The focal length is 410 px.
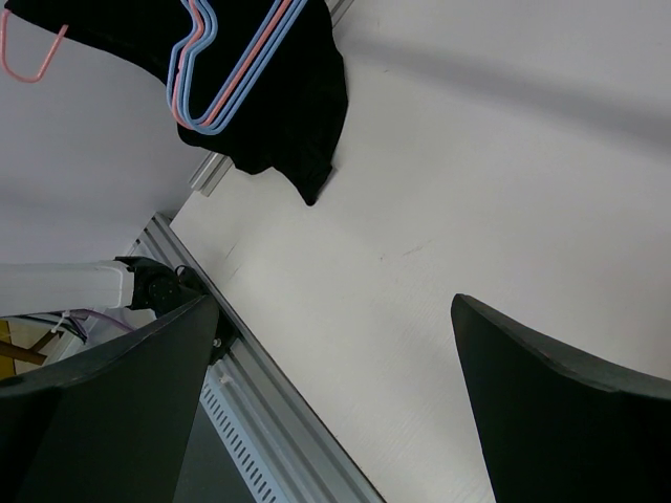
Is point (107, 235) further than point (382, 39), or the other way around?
point (107, 235)

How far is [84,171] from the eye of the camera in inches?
29.47

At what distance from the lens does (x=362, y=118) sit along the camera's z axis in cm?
64.1

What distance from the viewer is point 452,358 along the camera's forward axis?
0.438 metres

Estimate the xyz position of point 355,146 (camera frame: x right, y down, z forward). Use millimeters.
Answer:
(30, -170, 628)

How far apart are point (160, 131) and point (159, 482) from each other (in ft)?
2.663

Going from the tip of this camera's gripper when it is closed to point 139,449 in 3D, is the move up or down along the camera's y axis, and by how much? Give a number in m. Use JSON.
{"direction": "down", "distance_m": 0.027}

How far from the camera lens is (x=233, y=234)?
712 mm

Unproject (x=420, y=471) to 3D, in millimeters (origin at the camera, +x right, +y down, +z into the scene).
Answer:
(86, 219, 416)

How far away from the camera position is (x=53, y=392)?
6.6cm

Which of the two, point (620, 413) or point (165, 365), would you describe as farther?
point (165, 365)

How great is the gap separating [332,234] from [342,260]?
0.047 meters

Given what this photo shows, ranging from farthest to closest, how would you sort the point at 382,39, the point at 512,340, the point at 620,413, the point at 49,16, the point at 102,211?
1. the point at 102,211
2. the point at 382,39
3. the point at 49,16
4. the point at 512,340
5. the point at 620,413

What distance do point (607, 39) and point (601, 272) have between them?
11.33 inches

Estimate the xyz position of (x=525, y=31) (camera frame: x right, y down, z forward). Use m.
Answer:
(0.250, -0.298, 0.536)

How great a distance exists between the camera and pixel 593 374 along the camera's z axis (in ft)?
0.253

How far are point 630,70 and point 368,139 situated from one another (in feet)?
1.069

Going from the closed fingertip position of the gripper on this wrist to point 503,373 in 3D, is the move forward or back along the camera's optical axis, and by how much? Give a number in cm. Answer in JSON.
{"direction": "back", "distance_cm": 4.4}

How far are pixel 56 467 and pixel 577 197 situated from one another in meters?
0.480

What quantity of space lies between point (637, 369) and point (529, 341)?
0.340m

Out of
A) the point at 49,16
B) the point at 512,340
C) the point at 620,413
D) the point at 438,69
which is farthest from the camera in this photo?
the point at 438,69

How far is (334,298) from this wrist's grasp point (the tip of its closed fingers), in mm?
401

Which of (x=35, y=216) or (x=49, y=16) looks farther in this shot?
(x=35, y=216)

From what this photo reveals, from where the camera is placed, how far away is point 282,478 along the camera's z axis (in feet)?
1.626

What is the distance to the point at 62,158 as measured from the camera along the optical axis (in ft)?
2.350

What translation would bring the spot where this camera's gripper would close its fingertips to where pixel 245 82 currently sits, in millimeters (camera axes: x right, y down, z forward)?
(-71, -157, 175)

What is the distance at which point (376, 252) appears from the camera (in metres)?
0.538
